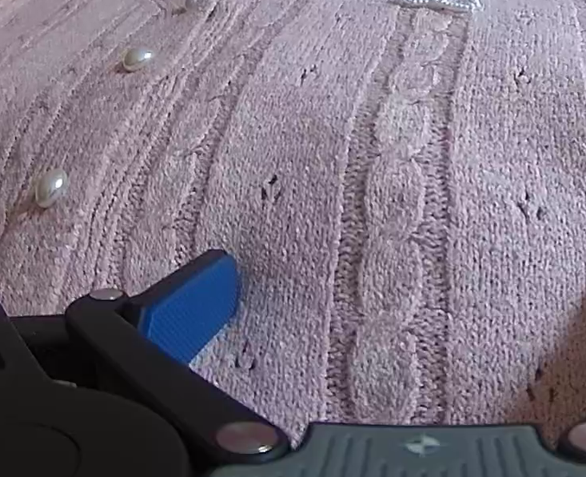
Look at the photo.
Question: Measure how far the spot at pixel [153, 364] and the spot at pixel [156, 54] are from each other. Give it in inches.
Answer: That's roughly 7.4 inches.

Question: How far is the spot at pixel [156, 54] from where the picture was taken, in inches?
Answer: Roughly 9.4 inches.

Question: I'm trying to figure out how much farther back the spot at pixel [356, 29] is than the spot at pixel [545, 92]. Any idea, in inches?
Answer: The spot at pixel [356, 29] is 2.1 inches farther back.

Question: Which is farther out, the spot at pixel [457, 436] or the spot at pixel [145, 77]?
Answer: The spot at pixel [145, 77] lies farther out.

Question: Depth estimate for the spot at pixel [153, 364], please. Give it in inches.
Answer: Looks like 3.2 inches.

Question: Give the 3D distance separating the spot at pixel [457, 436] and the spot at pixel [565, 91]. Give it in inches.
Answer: I'd say 5.9 inches.

